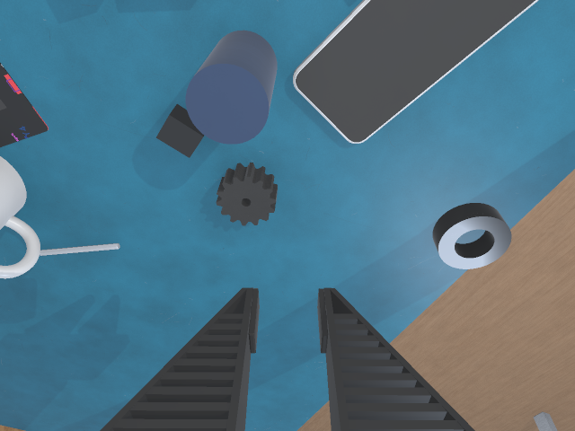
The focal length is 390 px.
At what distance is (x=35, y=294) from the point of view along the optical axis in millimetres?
418

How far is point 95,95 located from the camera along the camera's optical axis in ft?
0.933

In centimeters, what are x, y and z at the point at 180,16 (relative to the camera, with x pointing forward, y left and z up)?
(25.1, 6.9, 12.7)

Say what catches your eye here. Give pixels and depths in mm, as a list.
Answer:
- cylinder (234, 89): 202 mm
- phone (394, 57): 253 mm
- block (181, 132): 277 mm
- gear (247, 194): 304 mm

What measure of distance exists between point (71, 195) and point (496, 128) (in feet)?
1.135

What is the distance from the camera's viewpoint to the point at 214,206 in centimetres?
34.0

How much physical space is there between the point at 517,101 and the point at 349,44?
128 mm

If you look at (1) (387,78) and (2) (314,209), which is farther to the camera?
(2) (314,209)

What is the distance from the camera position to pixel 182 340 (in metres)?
0.458

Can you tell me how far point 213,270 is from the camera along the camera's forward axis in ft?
1.269

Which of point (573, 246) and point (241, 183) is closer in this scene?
point (241, 183)

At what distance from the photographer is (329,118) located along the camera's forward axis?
28.0 cm

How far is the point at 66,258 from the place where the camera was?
0.384m

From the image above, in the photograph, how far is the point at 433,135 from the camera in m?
0.293

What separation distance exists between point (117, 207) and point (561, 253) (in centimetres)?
142.2

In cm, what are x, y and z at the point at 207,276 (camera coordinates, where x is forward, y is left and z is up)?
(39.2, 8.0, -6.0)

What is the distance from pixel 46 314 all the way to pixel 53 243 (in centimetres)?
11.6

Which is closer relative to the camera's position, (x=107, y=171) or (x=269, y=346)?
(x=107, y=171)
